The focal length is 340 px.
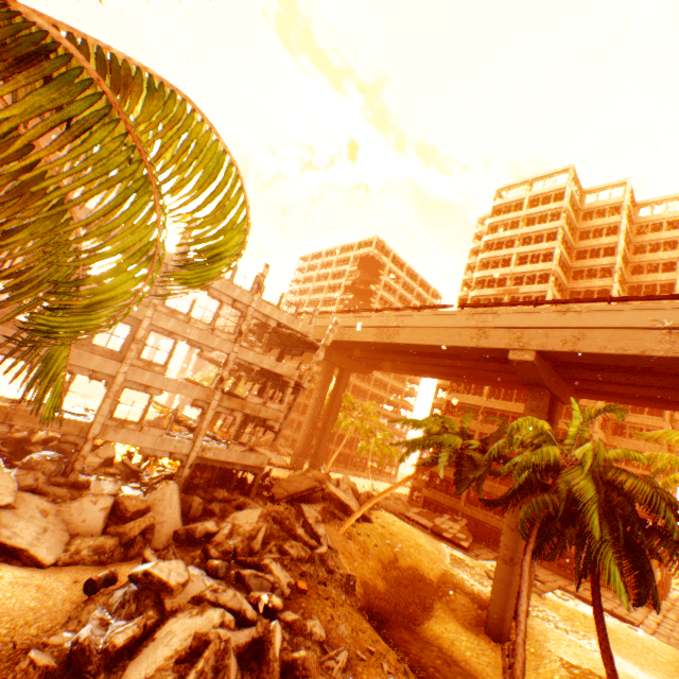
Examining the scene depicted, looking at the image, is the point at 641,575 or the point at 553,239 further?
the point at 553,239

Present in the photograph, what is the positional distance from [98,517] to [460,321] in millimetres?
24538

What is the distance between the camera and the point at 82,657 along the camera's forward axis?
8.13 meters

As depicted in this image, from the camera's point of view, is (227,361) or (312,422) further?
(312,422)

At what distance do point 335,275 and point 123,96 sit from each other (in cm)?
6897

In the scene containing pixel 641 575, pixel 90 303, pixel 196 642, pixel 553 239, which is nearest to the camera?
pixel 90 303

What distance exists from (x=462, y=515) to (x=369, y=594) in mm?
22646

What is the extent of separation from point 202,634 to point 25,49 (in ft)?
37.0

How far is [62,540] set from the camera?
12703 mm

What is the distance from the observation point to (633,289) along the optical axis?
44938 mm

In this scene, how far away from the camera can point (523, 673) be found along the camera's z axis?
38.1ft

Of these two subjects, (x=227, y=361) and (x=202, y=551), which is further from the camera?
(x=227, y=361)

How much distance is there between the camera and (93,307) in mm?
2355

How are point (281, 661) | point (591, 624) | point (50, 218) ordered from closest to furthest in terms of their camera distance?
point (50, 218) → point (281, 661) → point (591, 624)

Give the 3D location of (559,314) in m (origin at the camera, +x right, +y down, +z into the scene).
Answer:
(13.89, -1.57, 21.42)

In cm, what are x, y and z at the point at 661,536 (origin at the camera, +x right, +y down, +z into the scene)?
(1163, 711, 1227)

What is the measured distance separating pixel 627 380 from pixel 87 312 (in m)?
28.5

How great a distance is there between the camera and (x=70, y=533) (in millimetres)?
13281

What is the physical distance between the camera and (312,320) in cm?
2448

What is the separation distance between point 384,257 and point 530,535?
187ft

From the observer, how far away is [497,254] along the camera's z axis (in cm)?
4703

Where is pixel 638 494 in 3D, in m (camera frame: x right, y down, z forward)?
(12.03, 6.26, 13.67)

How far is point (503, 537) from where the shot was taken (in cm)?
2242
